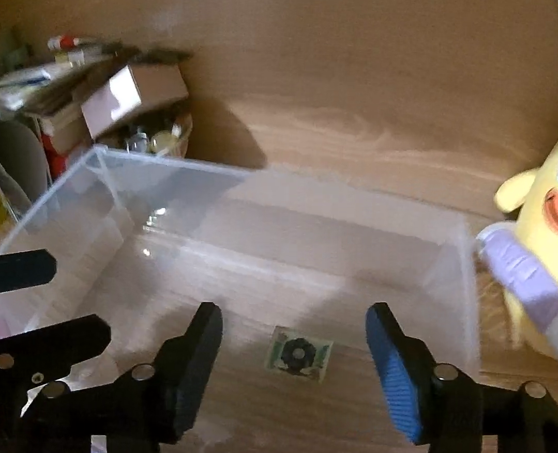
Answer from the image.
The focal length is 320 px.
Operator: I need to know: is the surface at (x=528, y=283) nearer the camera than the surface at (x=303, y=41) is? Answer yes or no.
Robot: yes
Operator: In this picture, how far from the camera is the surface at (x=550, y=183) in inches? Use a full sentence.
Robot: The distance from the camera to the surface at (x=550, y=183) is 5.8 inches.
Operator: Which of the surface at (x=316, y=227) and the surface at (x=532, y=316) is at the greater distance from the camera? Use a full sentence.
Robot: In terms of distance to the camera, between the surface at (x=316, y=227) and the surface at (x=532, y=316) the larger belongs to the surface at (x=316, y=227).
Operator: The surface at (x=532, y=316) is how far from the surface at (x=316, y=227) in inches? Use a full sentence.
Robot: The distance of the surface at (x=316, y=227) from the surface at (x=532, y=316) is about 5.5 inches.
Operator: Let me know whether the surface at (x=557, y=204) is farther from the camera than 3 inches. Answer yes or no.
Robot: yes
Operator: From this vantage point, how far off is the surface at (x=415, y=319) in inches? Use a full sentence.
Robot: The surface at (x=415, y=319) appears at a camera distance of 7.6 inches.
